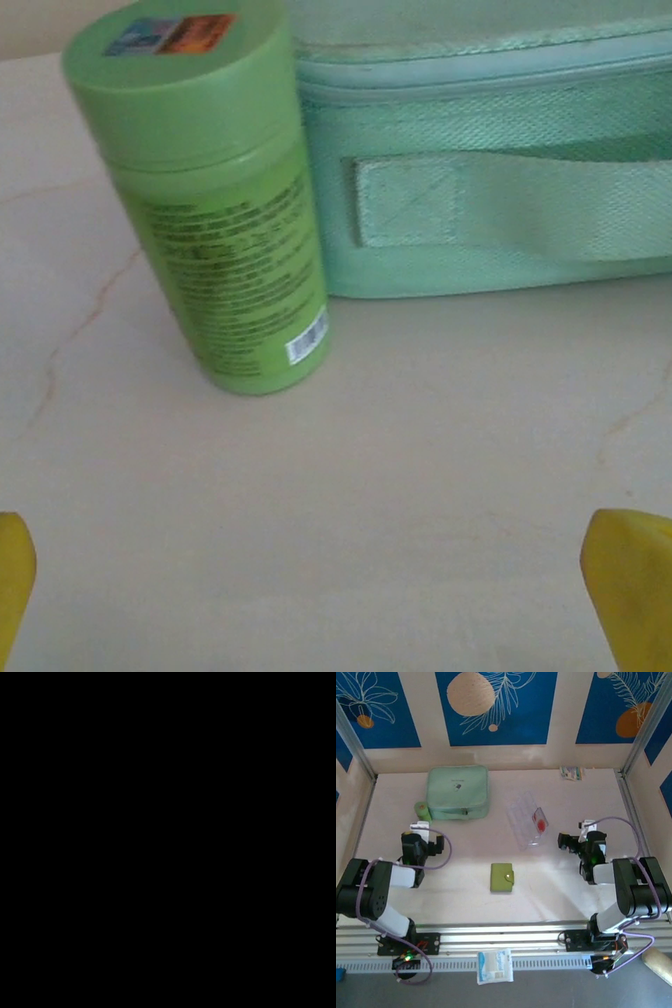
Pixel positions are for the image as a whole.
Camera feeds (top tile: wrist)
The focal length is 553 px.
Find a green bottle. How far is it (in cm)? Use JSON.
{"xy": [218, 210], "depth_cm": 12.6}
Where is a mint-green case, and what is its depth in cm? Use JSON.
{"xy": [519, 183], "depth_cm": 15.1}
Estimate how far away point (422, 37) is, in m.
0.136
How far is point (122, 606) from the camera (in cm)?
14.7
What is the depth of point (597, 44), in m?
0.128
